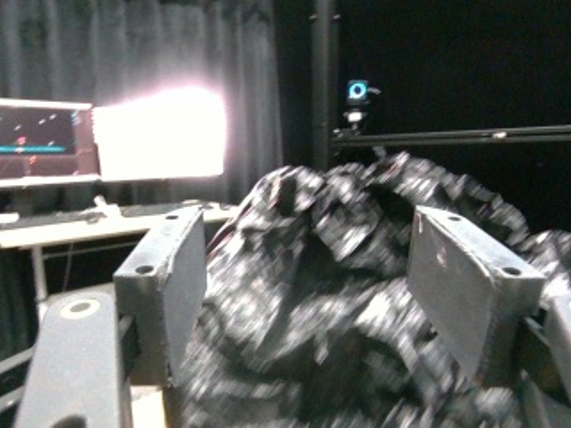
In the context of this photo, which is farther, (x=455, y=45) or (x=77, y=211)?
(x=77, y=211)

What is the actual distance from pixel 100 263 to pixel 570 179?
1927 millimetres

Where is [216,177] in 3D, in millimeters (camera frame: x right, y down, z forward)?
(-403, -214, 2255)

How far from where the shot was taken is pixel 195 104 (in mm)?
1992

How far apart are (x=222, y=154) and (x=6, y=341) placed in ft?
4.466

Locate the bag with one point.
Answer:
[320,259]

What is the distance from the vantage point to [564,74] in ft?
3.346

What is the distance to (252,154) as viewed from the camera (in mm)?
2376

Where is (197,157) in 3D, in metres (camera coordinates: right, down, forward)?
(-0.469, -0.298, 2.039)

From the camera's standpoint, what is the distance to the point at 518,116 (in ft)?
3.677

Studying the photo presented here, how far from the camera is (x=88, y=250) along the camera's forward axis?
1.853 m

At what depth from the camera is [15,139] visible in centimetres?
151.7

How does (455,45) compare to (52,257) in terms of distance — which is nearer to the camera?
(455,45)

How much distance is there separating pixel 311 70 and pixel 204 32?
84.9 centimetres

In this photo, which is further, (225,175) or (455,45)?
(225,175)

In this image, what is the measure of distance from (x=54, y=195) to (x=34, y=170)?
24.5 cm

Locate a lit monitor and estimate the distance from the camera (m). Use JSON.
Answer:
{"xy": [6, 141], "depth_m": 1.497}

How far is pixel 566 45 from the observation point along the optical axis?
3.308 ft

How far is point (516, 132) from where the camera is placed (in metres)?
1.101
